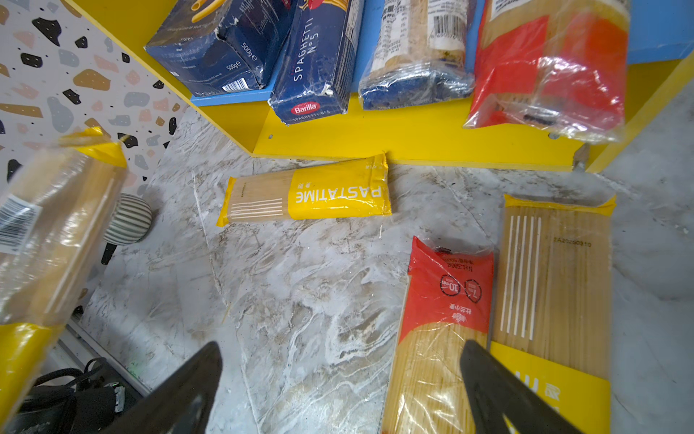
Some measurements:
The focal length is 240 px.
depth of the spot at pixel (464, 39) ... 18 cm
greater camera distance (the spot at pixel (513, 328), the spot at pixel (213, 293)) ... the spot at pixel (213, 293)
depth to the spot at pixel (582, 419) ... 18 cm
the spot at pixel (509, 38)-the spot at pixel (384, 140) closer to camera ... the spot at pixel (509, 38)
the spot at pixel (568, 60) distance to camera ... 13 cm
